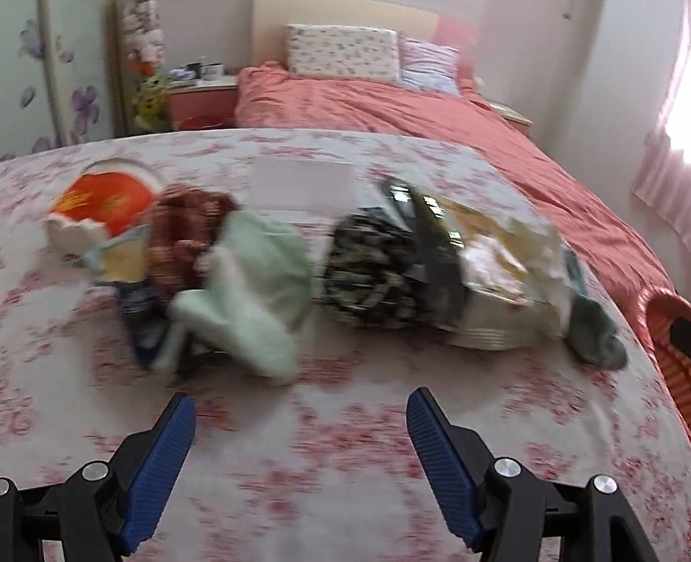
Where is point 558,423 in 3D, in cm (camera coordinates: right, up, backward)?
(13.4, -8.4, -18.6)

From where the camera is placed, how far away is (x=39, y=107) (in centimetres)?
103.4

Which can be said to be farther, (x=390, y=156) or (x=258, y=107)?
(x=258, y=107)

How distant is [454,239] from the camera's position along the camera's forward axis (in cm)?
20.0

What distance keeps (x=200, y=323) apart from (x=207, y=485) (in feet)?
0.240

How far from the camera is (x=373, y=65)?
1.946 m

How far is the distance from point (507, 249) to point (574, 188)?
57.08 inches

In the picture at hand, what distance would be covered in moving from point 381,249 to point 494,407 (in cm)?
11.2

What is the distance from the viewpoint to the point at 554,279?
216mm

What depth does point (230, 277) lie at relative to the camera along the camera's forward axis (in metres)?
0.171

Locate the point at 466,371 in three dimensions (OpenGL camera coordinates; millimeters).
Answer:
(74, -53, -207)

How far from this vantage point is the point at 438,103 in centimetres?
184.4

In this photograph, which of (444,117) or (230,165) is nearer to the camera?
(230,165)

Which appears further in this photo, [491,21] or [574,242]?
[491,21]

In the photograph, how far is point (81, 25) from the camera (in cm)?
118.6

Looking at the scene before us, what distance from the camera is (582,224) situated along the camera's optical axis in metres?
1.018

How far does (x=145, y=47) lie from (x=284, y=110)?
3.939 ft

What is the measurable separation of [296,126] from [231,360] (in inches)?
47.50

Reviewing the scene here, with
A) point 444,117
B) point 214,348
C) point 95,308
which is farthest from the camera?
point 444,117

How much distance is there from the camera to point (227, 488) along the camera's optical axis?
13.6cm

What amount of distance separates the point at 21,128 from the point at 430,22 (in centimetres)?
242.7

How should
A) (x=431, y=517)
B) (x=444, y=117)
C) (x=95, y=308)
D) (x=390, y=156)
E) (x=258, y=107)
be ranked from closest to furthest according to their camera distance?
(x=431, y=517) → (x=95, y=308) → (x=390, y=156) → (x=258, y=107) → (x=444, y=117)

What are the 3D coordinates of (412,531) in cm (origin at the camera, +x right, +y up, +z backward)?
(3.3, -11.0, -13.4)
